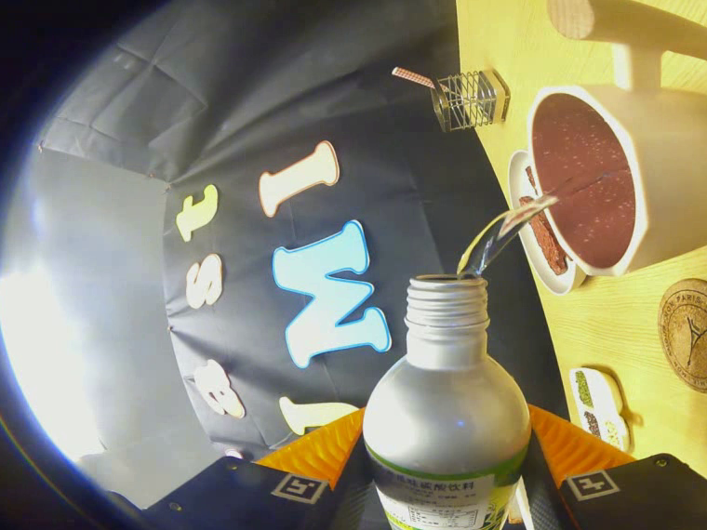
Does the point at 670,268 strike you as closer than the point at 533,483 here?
No

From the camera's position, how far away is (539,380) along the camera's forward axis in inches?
19.33

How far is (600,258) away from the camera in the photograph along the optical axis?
8.9 centimetres

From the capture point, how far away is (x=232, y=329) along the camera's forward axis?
0.893m

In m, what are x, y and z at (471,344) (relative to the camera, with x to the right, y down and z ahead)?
(0.037, 0.029, 0.089)

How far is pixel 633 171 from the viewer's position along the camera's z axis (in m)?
0.051

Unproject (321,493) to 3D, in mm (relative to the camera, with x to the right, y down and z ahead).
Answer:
(-16, 72, 63)

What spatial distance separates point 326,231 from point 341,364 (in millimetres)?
375

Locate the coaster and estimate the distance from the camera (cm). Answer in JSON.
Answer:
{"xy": [701, 335], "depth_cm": 8.9}

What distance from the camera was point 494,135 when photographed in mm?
494

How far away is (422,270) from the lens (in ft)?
2.111

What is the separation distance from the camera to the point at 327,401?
699 millimetres

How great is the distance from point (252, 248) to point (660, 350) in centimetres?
94.7

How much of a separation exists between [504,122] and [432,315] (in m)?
0.484

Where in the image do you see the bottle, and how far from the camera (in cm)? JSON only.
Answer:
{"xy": [444, 422], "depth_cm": 8.0}

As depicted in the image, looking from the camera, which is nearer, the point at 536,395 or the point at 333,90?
the point at 536,395

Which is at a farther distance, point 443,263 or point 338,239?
point 338,239

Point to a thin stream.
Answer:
[500,236]

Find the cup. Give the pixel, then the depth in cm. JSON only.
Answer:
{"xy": [644, 176], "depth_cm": 4.9}

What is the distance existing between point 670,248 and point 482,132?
63.9cm

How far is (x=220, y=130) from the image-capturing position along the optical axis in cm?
96.3
